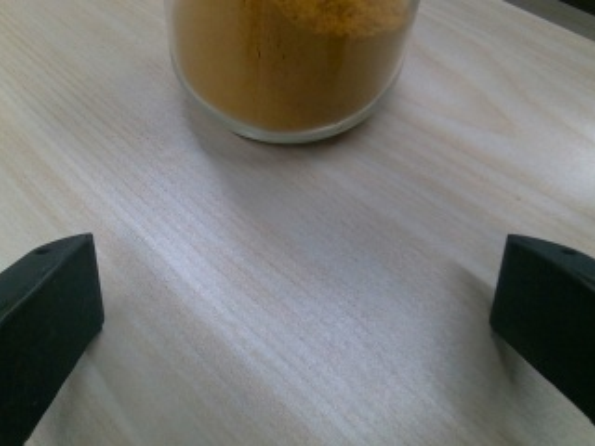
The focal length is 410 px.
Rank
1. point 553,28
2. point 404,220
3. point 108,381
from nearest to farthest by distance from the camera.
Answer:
point 108,381 < point 404,220 < point 553,28

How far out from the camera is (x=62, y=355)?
71mm

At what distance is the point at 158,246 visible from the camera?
0.12 metres

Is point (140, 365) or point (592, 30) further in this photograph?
point (592, 30)

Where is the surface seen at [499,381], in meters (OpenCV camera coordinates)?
(0.054, 0.043, 0.114)

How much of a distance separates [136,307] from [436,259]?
0.296ft

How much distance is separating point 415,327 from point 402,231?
0.03 metres

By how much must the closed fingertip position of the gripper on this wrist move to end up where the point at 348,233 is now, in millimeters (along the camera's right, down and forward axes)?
(18, -3, 16)

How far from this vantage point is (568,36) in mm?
183

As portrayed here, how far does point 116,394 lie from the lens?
0.308 feet

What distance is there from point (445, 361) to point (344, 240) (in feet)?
0.14

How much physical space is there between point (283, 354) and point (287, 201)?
1.89 inches

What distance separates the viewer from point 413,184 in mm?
140

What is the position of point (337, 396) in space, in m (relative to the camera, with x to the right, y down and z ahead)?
(0.010, 0.045, 0.106)

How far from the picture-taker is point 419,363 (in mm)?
113

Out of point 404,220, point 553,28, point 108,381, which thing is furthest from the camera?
point 553,28

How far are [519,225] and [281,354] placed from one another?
0.288 feet

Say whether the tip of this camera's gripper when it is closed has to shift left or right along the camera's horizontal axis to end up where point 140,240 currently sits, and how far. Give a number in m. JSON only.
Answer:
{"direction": "left", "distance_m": 0.046}

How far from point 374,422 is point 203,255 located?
0.212ft

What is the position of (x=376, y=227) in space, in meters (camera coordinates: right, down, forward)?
(0.025, 0.001, 0.131)

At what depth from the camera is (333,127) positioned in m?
0.14

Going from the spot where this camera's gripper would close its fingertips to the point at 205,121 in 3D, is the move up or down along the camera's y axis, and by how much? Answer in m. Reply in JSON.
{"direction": "up", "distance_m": 0.043}

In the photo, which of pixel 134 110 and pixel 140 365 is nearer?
pixel 140 365

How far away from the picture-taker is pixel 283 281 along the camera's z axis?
0.12 m

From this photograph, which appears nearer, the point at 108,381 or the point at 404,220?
the point at 108,381

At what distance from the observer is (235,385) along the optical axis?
0.10 metres

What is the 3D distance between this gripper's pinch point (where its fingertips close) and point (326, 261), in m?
0.02
